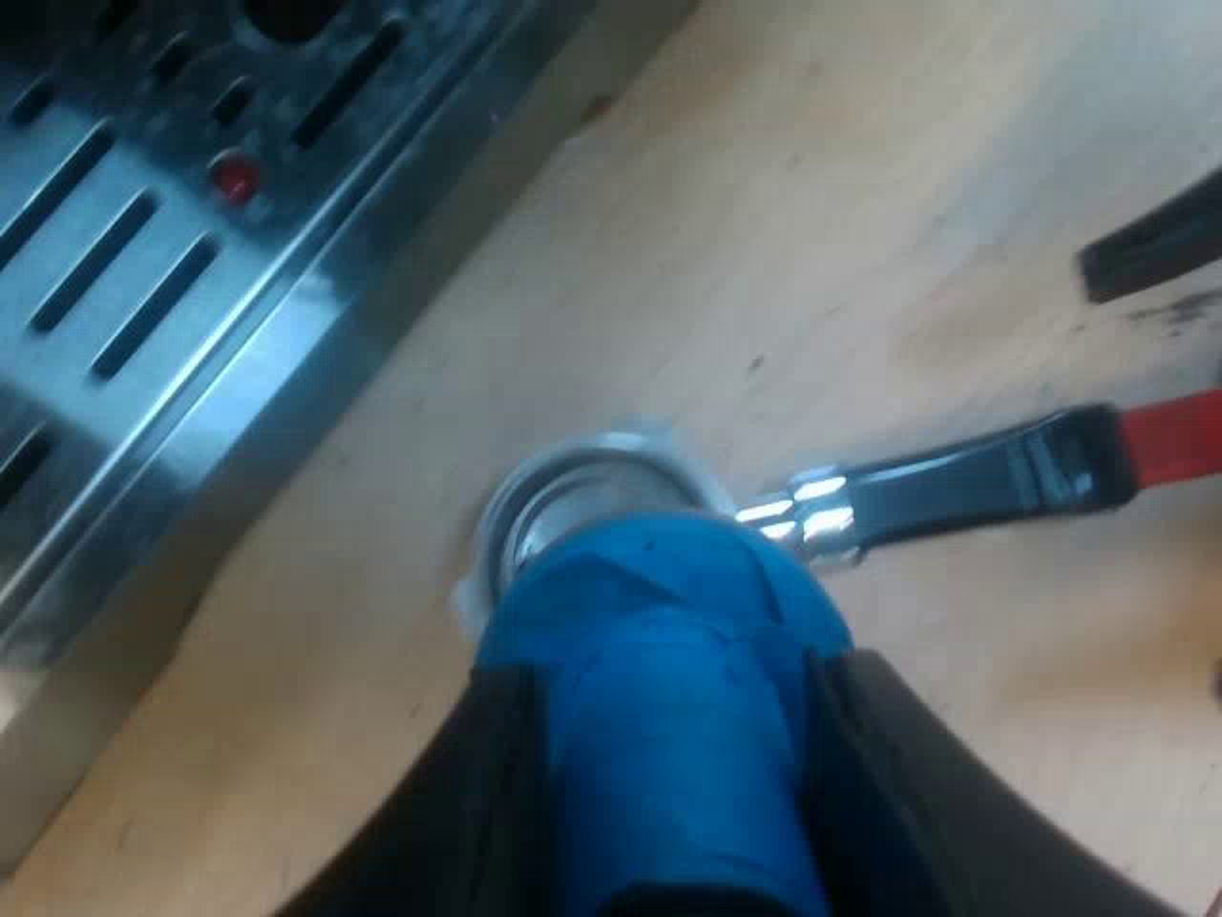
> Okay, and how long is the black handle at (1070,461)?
Around 6.7 cm.
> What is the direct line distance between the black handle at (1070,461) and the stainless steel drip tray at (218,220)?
Around 20.0 cm.
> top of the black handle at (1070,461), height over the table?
Around 3.1 cm.
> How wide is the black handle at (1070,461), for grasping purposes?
Around 2.1 cm.
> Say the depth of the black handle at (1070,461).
Around 28.0 cm.
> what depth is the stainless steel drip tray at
Around 24.0 cm.
